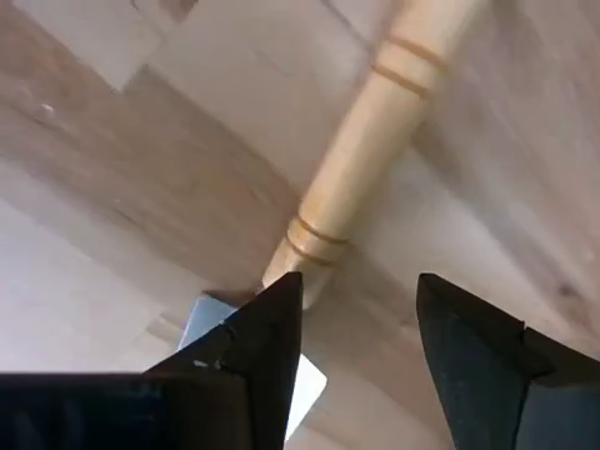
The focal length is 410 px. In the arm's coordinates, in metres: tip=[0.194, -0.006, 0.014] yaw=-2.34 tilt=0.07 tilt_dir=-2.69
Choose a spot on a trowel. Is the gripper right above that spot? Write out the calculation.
Trowel: at (360, 169)
Going straight down, the gripper lands at: (358, 262)
Offset right in the picture ~ -0.002 m
Offset up in the picture ~ 0.032 m
Picture right, in the arm's axes = (cos(yaw), sin(yaw)) = (cos(-2.34), sin(-2.34)) = (-0.696, -0.718)
Picture up, in the arm's axes = (-sin(yaw), cos(yaw)) = (0.718, -0.696)
Move = offset right * picture right + offset up * picture up = -0.002 * (-0.696, -0.718) + 0.032 * (0.718, -0.696) = (0.024, -0.021) m
Goal = tip + move = (0.194, -0.006) + (0.024, -0.021) = (0.218, -0.027) m
Distance to move = sqrt(0.024**2 + (-0.021)**2) = 0.032 m
Lined up (within 0.02 m)? 0.032 >= 0.02, so no
